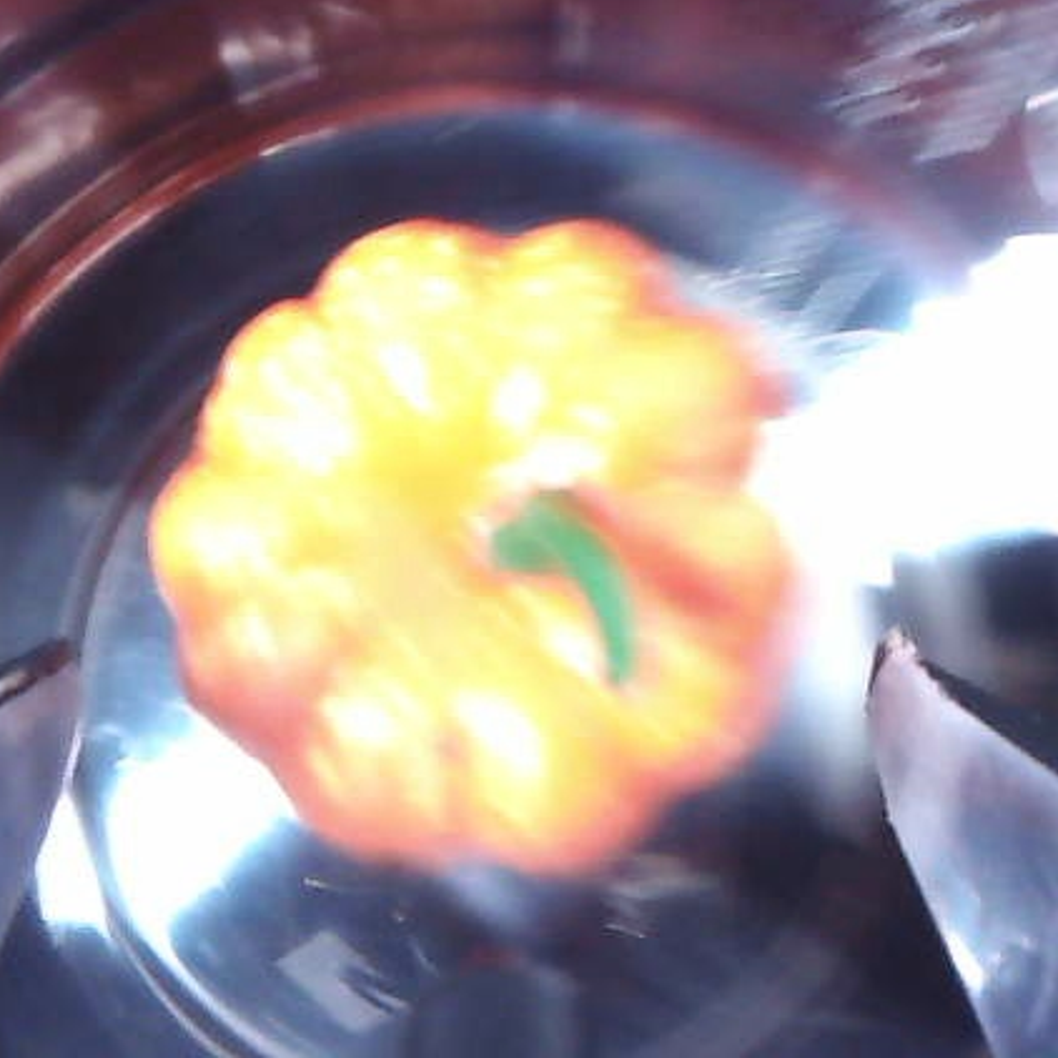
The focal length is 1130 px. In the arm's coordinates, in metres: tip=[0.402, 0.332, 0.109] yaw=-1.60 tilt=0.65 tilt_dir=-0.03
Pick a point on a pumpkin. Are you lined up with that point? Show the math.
Pumpkin: at (482, 540)
Going straight down, the gripper lands at: (477, 670)
Gap right in the image: about 0.001 m
Gap up in the image: about 0.014 m
Image right, in the arm's axes = (cos(yaw), sin(yaw)) = (cos(-1.60), sin(-1.60)) = (-0.029, -1.000)
Image up, in the arm's axes = (-sin(yaw), cos(yaw)) = (1.000, -0.029)
Move = gap right * image right + gap up * image up = 0.001 * (-0.029, -1.000) + 0.014 * (1.000, -0.029) = (0.014, -0.001) m
Goal = tip + move = (0.402, 0.332) + (0.014, -0.001) = (0.416, 0.331) m
Distance to move = sqrt(0.014^2 + (-0.001)^2) = 0.014 m
Lined up (within 0.02 m)? 0.014 < 0.02, so yes
